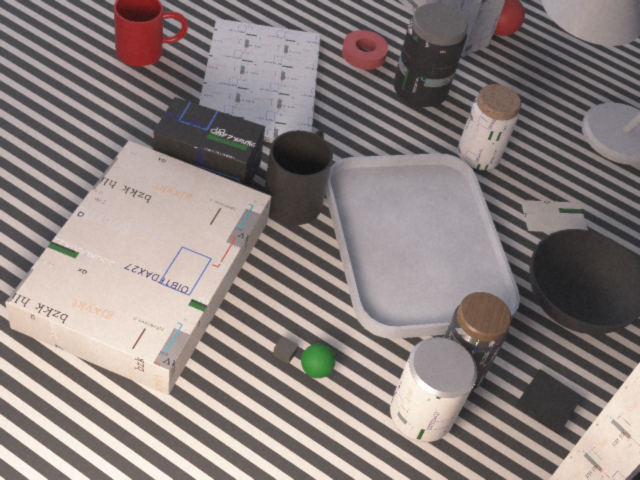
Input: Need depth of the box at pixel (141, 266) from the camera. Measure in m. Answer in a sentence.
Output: The picture puts the box at pixel (141, 266) at a depth of 1.098m.
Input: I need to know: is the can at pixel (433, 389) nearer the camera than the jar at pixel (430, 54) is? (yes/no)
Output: yes
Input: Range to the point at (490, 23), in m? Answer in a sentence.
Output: From the lens, the point at (490, 23) is about 1.474m away.
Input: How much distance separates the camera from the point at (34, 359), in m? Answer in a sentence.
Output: The camera is separated from the point at (34, 359) by 1.066m.
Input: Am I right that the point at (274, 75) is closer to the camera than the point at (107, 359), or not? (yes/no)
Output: no
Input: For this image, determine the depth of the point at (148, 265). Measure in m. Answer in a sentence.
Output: The depth at the point at (148, 265) is 1.100m.
